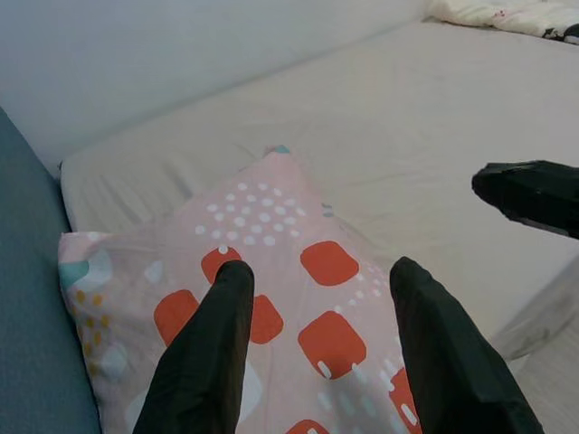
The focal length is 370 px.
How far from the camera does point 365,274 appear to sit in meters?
0.391

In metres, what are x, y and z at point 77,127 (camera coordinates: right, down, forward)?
(-0.493, -0.207, 0.842)

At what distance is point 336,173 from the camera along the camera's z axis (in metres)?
0.697

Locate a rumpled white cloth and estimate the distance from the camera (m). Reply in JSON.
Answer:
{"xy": [507, 14], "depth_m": 1.079}

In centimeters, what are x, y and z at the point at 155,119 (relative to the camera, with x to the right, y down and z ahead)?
(-33.9, -24.1, 91.0)

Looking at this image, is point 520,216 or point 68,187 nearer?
point 520,216

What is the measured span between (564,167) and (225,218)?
330mm

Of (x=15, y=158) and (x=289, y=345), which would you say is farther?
(x=15, y=158)

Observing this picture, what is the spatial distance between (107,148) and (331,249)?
2.209 feet

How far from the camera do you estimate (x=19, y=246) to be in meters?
0.407

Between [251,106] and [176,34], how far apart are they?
23.6 cm

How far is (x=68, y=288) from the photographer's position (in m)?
0.412

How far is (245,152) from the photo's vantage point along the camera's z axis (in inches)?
30.70

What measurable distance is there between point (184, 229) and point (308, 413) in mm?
238

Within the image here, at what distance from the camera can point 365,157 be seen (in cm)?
72.0

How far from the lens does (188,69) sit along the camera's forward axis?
91.2 cm

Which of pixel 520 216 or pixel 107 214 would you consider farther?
pixel 107 214

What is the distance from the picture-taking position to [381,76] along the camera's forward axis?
0.952 metres
